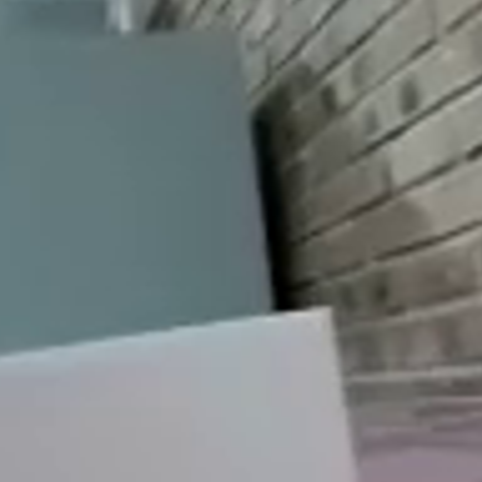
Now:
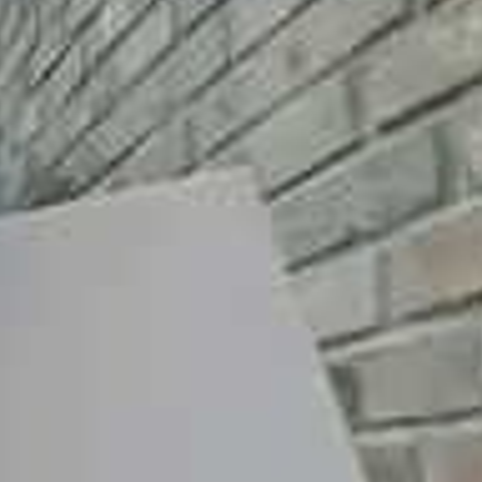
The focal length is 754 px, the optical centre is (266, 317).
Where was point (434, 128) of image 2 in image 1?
out of view
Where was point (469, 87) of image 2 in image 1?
out of view
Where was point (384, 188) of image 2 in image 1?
out of view
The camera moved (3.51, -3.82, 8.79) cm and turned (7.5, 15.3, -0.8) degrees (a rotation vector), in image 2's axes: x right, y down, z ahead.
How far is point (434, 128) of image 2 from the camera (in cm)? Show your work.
In image 1: out of view, so can't triangulate
Depth by eye ≈ 41.4 cm
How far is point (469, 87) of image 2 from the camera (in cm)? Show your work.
In image 1: out of view, so can't triangulate
Depth by eye ≈ 39.6 cm
